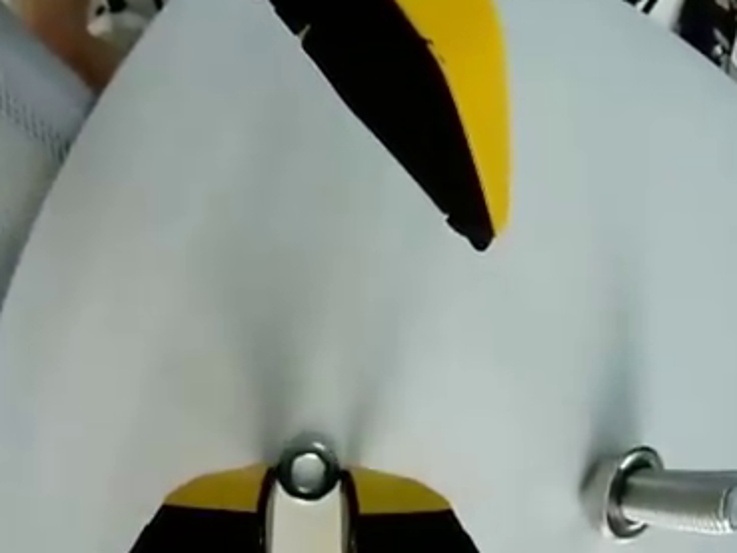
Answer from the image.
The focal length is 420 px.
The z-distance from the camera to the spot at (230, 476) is 0.09 m.
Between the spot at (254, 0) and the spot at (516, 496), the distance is 0.26 m.
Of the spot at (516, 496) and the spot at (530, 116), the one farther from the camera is the spot at (530, 116).
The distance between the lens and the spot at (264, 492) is 0.09 m.
